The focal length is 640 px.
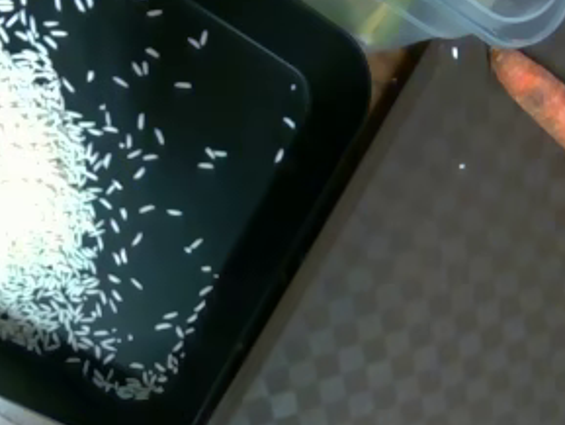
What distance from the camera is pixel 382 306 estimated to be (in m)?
0.314

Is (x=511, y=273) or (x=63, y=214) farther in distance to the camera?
(x=511, y=273)

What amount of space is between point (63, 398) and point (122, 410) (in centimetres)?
2.8

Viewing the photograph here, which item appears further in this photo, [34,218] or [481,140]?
[481,140]

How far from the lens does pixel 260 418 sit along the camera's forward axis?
29.9 centimetres

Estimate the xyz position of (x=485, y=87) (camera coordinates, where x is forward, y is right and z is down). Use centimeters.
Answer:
(32.4, 9.4, -5.8)

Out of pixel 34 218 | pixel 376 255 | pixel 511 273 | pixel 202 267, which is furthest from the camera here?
pixel 511 273

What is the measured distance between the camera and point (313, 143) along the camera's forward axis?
290mm

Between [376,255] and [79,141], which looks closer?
[79,141]

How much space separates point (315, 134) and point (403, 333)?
0.354ft

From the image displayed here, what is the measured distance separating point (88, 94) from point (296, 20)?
0.090 m

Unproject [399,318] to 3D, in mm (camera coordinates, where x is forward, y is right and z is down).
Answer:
(318, 56, 52)

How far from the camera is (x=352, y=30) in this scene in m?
0.281

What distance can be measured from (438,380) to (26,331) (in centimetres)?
20.3

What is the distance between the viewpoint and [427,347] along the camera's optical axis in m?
0.325

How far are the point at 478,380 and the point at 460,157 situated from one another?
11.3 cm

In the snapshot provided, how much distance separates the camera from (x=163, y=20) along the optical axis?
270 mm

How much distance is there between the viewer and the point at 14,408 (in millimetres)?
265

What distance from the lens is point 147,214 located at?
0.274m

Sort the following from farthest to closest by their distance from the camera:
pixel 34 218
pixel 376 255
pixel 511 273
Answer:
1. pixel 511 273
2. pixel 376 255
3. pixel 34 218

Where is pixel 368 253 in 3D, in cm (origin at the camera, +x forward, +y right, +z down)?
(30.9, 3.9, 2.0)

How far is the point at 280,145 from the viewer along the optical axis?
0.292 metres

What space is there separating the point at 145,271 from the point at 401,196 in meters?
0.125
